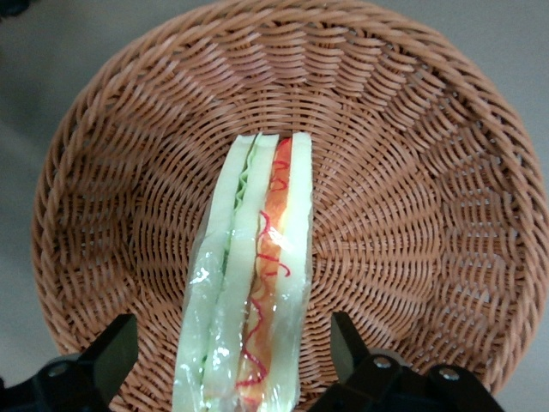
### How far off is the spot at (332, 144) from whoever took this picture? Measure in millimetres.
215mm.

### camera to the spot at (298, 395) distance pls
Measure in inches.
5.2in.

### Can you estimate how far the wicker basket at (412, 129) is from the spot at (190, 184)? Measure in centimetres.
14.7cm.

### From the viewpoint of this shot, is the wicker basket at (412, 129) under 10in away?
Yes.

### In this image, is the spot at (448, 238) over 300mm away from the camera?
No.

